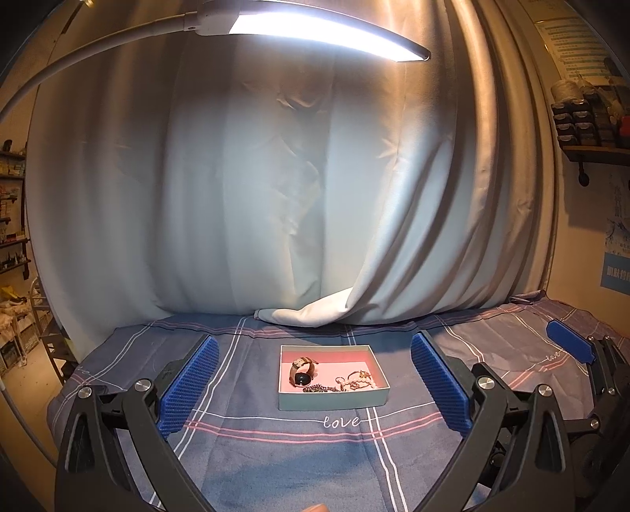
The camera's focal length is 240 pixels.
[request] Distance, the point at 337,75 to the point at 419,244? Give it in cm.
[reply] 41.6 cm.
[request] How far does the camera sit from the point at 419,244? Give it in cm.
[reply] 50.0 cm.
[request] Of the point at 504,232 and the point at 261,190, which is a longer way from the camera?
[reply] The point at 504,232.
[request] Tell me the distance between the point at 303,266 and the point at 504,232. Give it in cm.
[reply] 65.7 cm.
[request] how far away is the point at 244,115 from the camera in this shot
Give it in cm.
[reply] 41.4 cm.
